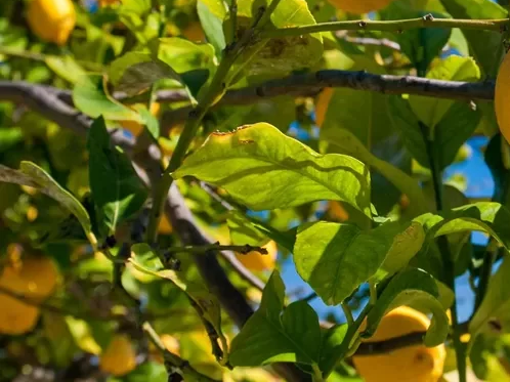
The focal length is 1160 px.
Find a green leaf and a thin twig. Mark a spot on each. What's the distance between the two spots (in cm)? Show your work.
Green leaf: pixel (275, 170), depth ≈ 54.8 cm
Thin twig: pixel (173, 357), depth ≈ 64.2 cm
Difference in the image plane ≈ 12.4 cm
Depth difference = 64.2 - 54.8 = 9.4 cm
Straight-line distance = sqrt(difference in the image plane^2 + depth difference^2) = sqrt(12.4^2 + 9.4^2) = 15.6 cm
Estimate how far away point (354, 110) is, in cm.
73.1
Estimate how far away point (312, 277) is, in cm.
53.1
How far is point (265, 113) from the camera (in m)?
0.782
